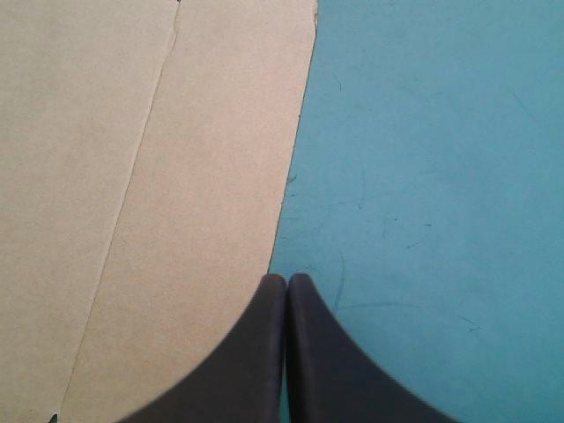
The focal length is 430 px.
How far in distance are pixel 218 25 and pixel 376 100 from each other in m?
0.122

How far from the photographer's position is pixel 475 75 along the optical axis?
29.2 cm

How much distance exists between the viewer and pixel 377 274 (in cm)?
26.1

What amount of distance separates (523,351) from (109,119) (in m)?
0.286

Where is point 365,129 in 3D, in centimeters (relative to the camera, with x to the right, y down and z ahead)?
(5.5, -4.0, 28.4)

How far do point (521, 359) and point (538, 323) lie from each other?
0.076ft

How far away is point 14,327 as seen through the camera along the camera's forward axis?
0.253 metres

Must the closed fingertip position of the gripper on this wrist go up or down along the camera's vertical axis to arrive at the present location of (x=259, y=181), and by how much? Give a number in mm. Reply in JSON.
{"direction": "up", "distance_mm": 38}

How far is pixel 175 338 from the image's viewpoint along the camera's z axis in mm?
245

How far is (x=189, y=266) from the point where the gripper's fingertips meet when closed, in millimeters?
146

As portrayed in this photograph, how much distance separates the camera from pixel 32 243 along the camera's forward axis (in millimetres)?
263

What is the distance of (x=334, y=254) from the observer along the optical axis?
262mm

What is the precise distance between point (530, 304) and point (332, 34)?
0.211 metres

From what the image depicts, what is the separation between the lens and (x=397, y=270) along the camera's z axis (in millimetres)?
262

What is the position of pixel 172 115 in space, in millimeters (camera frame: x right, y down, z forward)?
(-72, -50, 289)

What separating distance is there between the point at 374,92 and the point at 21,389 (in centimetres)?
27.4

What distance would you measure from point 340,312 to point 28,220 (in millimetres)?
196

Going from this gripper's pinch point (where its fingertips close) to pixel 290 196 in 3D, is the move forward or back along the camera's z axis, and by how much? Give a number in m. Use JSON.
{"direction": "forward", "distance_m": 0.149}

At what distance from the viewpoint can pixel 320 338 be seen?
0.085 metres

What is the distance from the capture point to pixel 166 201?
0.881 feet

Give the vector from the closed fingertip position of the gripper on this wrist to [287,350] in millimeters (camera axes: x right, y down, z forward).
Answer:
(0, 6, -18)

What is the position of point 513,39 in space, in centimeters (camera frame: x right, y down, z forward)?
(15.8, -10.3, 29.8)
